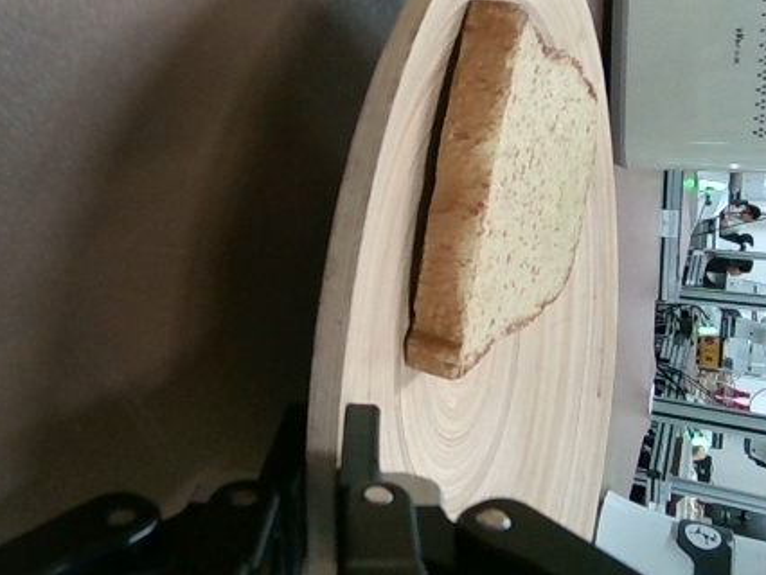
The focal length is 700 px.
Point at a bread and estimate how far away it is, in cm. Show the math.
Position in the image: (516, 137)
Opposite edges: (473, 366), (537, 31)
Apparent span = √((537 - 473)² + (366 - 31)²) = 341 px
Actual span ≈ 10.7 cm
Depth = focal length · actual span / apparent span = 700 · 10.7 / 341 = 22.0 cm
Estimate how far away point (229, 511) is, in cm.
11.6
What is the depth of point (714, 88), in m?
0.66
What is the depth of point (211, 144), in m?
0.18
